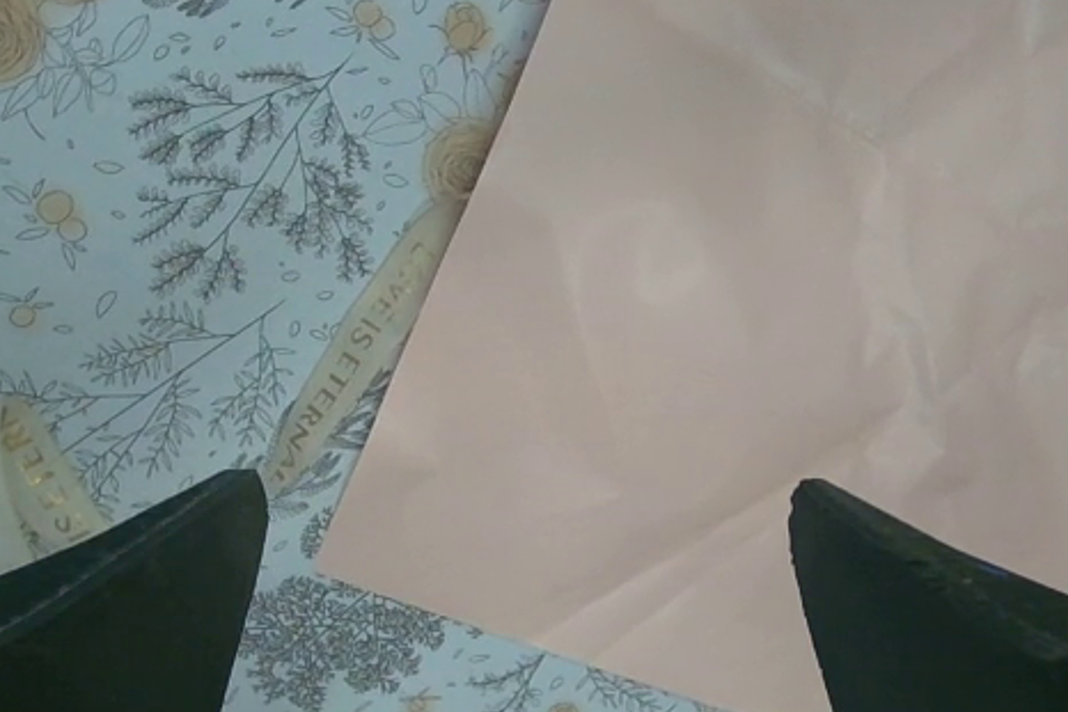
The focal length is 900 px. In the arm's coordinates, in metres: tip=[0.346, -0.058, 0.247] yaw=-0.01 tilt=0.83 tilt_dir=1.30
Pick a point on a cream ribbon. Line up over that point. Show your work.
Cream ribbon: pixel (12, 497)
Where the gripper would land: (383, 383)
Error right in the image ≈ -0.137 m
Error up in the image ≈ -0.038 m
Image right, in the arm's axes = (cos(yaw), sin(yaw)) = (cos(-0.01), sin(-0.01)) = (1.000, -0.010)
Image up, in the arm's axes = (-sin(yaw), cos(yaw)) = (0.010, 1.000)
Move = error right · image right + error up · image up = -0.137 · (1.000, -0.010) + (-0.038) · (0.010, 1.000) = (-0.137, -0.037) m
Goal = tip + move = (0.346, -0.058) + (-0.137, -0.037) = (0.209, -0.095) m
Length of the move = √((-0.137)² + (-0.037)²) = 0.142 m
Lined up to begin with (within 0.02 m)? 0.142 ≥ 0.02, so no
